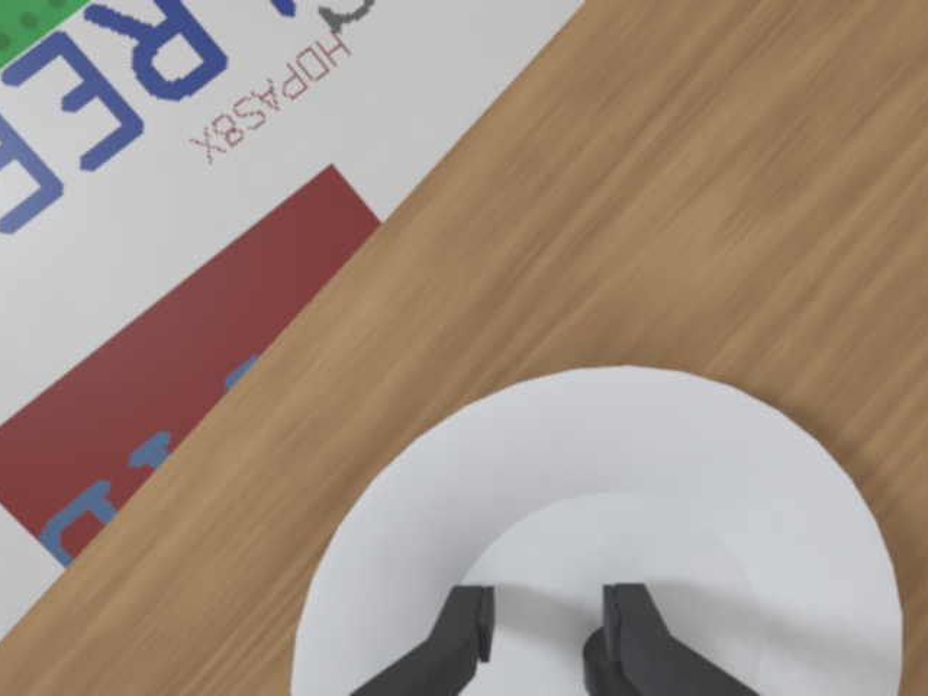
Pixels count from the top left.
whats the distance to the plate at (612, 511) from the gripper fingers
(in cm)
Roughly 2.8 centimeters
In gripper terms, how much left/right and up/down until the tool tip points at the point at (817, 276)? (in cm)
7.4 centimeters right and 8.2 centimeters up
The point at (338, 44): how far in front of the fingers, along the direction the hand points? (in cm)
Roughly 0.9 centimeters
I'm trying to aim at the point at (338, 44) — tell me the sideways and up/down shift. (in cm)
5.2 centimeters left and 13.8 centimeters up
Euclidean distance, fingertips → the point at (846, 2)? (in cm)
Roughly 17.6 centimeters
